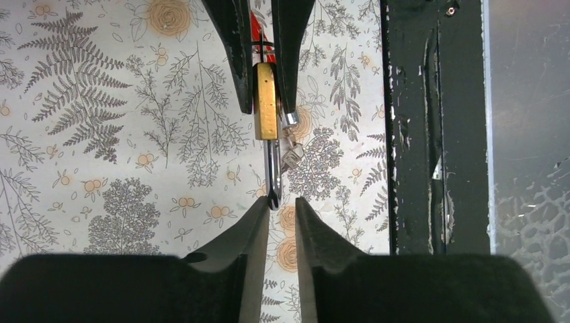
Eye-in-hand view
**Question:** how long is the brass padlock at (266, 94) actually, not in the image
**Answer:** In the real world, the longest dimension of the brass padlock at (266, 94) is about 30mm.

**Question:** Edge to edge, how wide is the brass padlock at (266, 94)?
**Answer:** The width of the brass padlock at (266, 94) is 10mm.

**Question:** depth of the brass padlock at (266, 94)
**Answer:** The z-distance from the camera to the brass padlock at (266, 94) is 117mm.

